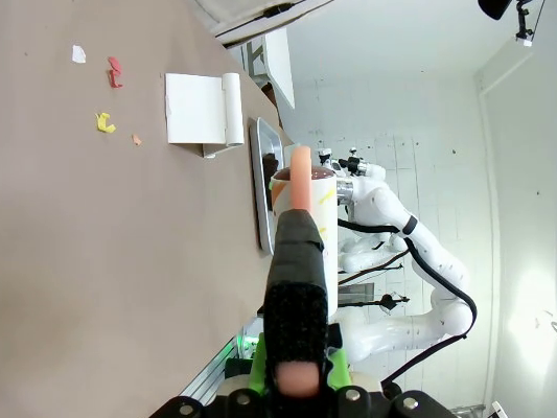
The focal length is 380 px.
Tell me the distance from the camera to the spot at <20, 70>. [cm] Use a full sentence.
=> Looking through the camera, the spot at <20, 70> is about 24.0 centimeters away.
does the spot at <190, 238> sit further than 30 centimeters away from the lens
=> yes
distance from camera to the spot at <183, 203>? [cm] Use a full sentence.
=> The photo places the spot at <183, 203> at a depth of 53.6 centimeters.
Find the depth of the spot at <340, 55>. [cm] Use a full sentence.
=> The distance between the lens and the spot at <340, 55> is 380.2 centimeters.
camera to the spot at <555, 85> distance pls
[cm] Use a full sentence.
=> From where the picture was taken, the spot at <555, 85> is about 223.4 centimeters away.
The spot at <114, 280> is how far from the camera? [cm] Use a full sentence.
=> The camera's distance to the spot at <114, 280> comes out to 35.6 centimeters.
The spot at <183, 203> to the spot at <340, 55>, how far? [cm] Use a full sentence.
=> Going straight from the spot at <183, 203> to the spot at <340, 55> covers 373.5 centimeters.
